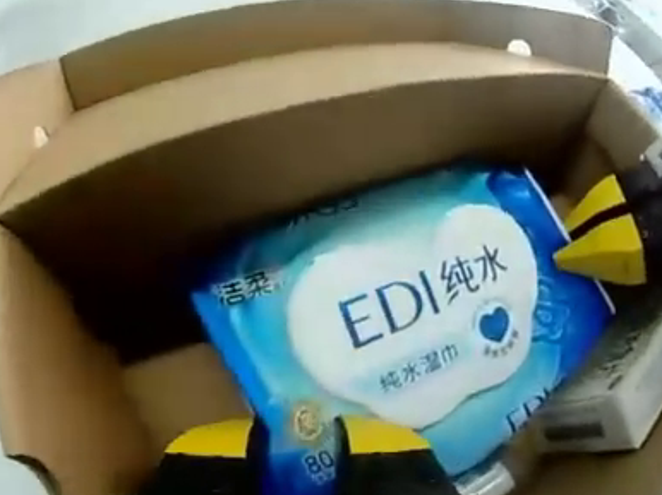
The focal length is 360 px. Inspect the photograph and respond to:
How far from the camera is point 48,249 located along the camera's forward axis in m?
0.082

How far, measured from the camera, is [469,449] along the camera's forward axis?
0.375 ft

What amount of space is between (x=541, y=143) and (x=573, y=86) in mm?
39

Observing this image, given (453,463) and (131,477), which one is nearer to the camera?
(131,477)

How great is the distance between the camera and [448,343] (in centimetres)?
12.5

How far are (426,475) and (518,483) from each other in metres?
0.102

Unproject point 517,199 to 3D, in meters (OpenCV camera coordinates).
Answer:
(0.090, -0.023, 0.157)

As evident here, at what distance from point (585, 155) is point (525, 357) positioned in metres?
0.146

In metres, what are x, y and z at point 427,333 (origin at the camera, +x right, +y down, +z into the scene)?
(0.035, 0.030, 0.125)

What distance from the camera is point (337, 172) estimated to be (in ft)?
0.402

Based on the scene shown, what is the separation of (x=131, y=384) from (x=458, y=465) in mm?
133

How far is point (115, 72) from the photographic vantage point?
174 millimetres

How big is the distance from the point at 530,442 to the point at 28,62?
49.4 cm

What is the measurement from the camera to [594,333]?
135 millimetres

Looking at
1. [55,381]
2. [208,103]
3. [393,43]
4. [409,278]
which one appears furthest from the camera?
[393,43]

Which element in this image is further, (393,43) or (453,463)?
(393,43)

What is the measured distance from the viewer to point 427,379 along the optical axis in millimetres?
120

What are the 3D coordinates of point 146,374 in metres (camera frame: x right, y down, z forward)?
(-0.075, 0.053, 0.129)

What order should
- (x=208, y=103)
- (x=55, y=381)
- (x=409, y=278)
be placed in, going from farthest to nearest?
(x=409, y=278) > (x=208, y=103) > (x=55, y=381)

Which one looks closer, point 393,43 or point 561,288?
point 561,288

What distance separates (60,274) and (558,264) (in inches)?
7.95

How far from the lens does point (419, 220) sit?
0.460 ft

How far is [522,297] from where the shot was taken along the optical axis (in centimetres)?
13.9
